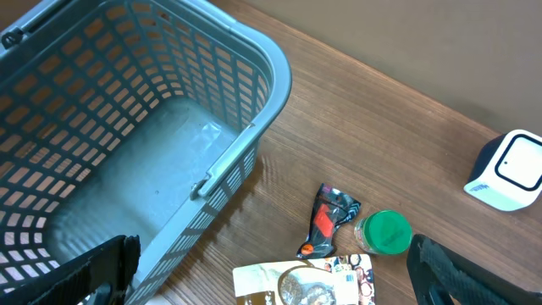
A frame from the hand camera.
The spot at pixel (278,176) sits 538 mm from the camera.
The z-distance from the camera to the spot at pixel (107,47) is 402 mm.
The spot at pixel (195,236) sits 412 mm from the camera.
Depth comparison of the spot at pixel (199,252) and the spot at pixel (211,202): the farther is the spot at pixel (199,252).
The spot at pixel (117,146) appears at a camera distance of 531 mm.
The direct distance between the spot at pixel (117,146) and the spot at pixel (107,47) works out to 201 mm.
In this image, the depth of the spot at pixel (44,260) is roughly 438 mm.
The spot at pixel (195,236) and the spot at pixel (211,202) sit about 104 mm from each other.
